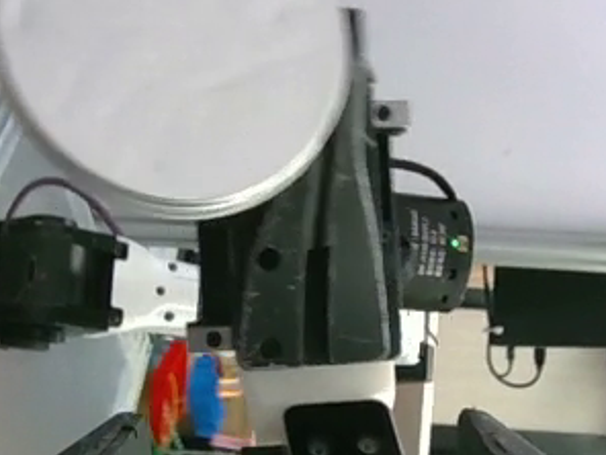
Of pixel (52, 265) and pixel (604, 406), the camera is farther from pixel (604, 406).
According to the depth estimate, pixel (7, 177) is 719 mm from the camera.
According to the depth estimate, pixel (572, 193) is 852 mm from the camera.
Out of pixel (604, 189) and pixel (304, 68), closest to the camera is pixel (304, 68).
